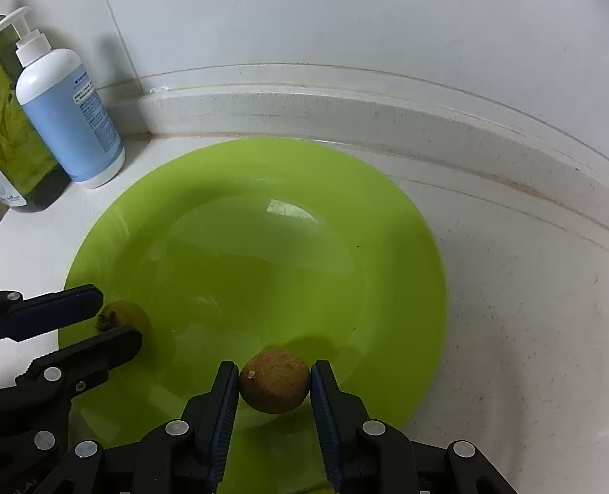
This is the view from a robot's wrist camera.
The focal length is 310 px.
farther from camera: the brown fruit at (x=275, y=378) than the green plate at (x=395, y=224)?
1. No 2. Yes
1

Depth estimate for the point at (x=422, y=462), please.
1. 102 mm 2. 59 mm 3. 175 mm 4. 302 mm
2

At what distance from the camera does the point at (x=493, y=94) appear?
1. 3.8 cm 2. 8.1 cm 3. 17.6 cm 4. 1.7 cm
3

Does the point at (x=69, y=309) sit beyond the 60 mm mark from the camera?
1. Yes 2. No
1

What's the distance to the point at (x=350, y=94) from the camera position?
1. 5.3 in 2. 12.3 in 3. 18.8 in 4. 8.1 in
4

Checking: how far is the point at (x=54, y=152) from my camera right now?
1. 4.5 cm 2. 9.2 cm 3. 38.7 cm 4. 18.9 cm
4

